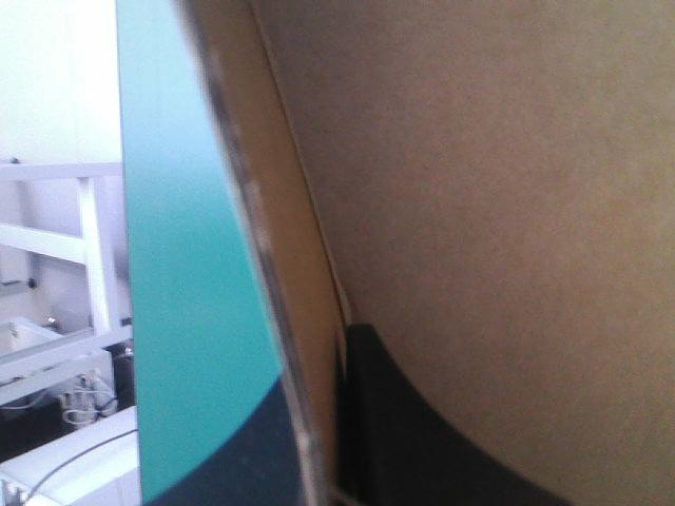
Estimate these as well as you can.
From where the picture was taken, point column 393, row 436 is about 0.073 m away.
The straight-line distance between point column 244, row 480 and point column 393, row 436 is 0.022 m.
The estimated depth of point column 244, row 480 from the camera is 0.064 m.
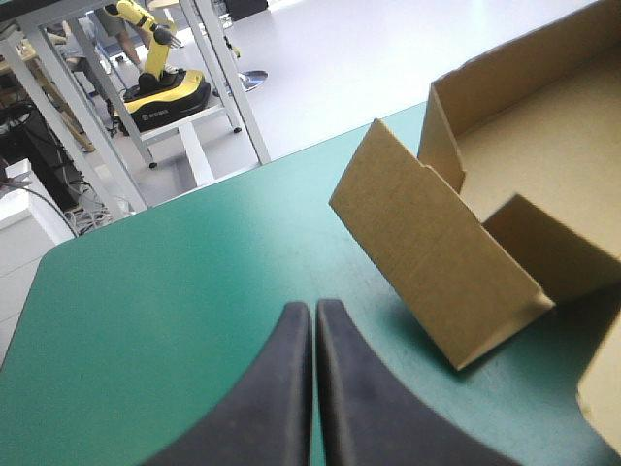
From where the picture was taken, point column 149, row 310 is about 0.520 m away.
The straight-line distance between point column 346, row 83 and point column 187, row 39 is 1.587 m.
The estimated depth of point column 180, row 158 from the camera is 2.504 m.
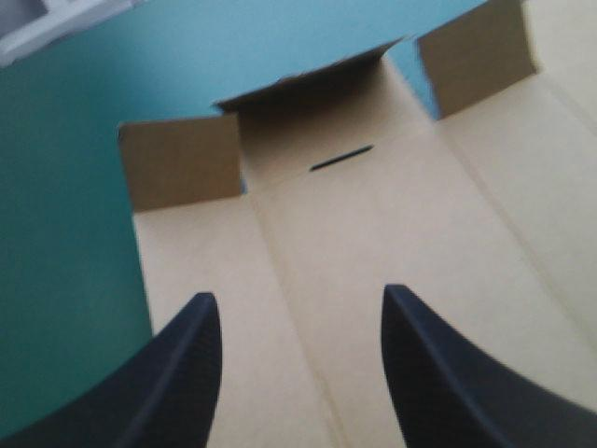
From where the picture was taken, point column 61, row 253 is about 0.419 m away.
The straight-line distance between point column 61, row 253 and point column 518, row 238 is 0.384 m.
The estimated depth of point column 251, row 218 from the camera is 0.400 m.
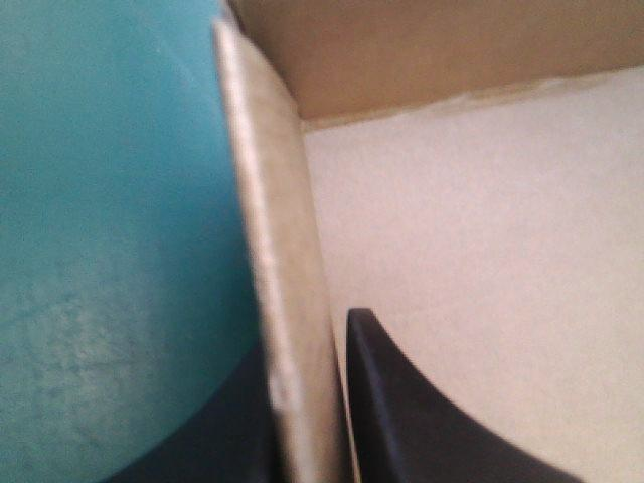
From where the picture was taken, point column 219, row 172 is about 0.170 m away.
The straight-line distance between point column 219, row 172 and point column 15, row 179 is 0.066 m.
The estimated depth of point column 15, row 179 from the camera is 0.166 m.
